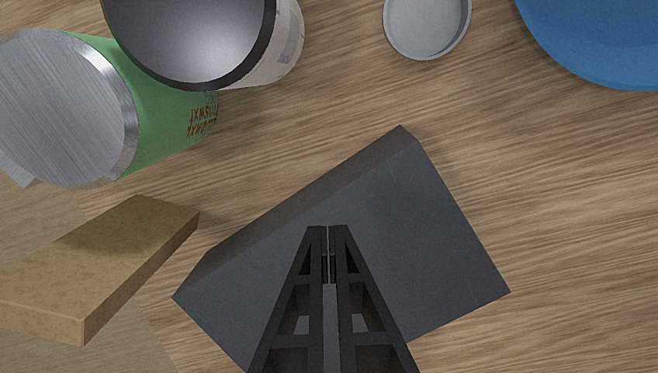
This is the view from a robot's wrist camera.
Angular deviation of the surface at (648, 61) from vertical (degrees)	50
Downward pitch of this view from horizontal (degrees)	71
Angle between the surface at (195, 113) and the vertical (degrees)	0
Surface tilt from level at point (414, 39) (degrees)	0
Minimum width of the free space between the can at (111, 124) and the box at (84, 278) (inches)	2.0
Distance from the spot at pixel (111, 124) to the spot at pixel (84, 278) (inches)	3.6
